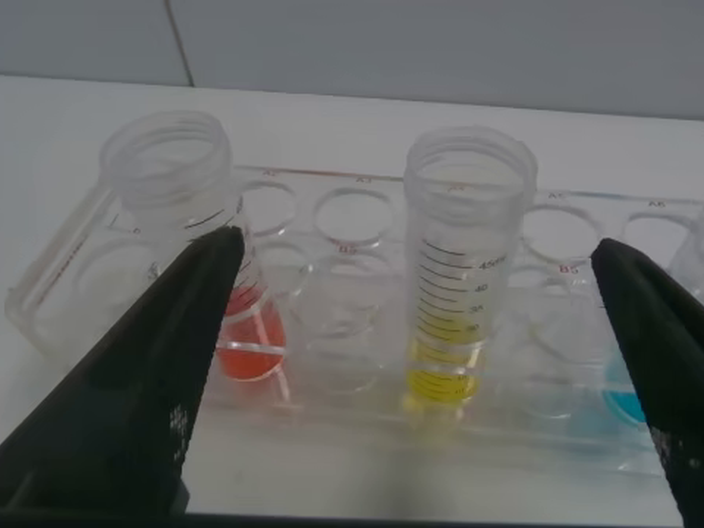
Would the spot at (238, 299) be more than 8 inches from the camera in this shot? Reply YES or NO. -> NO.
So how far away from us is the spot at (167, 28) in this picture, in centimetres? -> ~34.4 centimetres.
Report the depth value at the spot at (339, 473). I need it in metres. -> ~0.181 metres.
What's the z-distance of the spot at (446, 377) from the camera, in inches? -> ~6.1 inches.
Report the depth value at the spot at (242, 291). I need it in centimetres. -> ~14.5 centimetres.
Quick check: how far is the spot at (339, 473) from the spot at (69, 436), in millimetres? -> ~130 millimetres.
